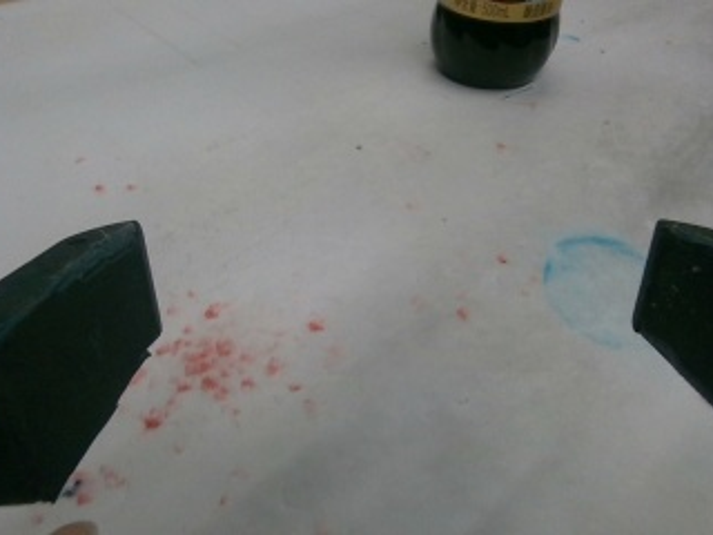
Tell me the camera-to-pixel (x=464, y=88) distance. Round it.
Its depth is about 10 in.
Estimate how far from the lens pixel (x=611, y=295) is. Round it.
Its depth is about 6 in.
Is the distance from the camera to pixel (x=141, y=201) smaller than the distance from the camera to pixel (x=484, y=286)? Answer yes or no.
No.
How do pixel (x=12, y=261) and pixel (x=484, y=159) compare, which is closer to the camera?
Pixel (x=12, y=261) is nearer the lens.
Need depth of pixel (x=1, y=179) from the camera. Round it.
Close to 8 in.
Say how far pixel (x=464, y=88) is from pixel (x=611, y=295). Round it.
~6 in
